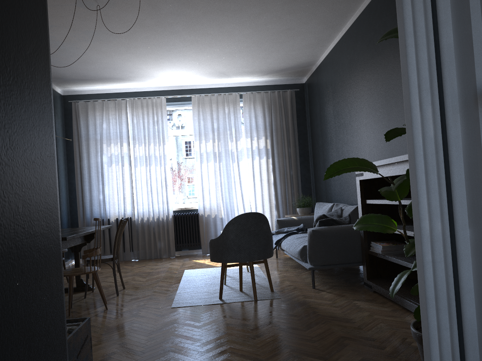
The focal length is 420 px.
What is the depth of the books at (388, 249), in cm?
374.6
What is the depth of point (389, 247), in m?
3.734
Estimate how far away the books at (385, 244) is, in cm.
373.8
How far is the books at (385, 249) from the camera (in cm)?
374.6
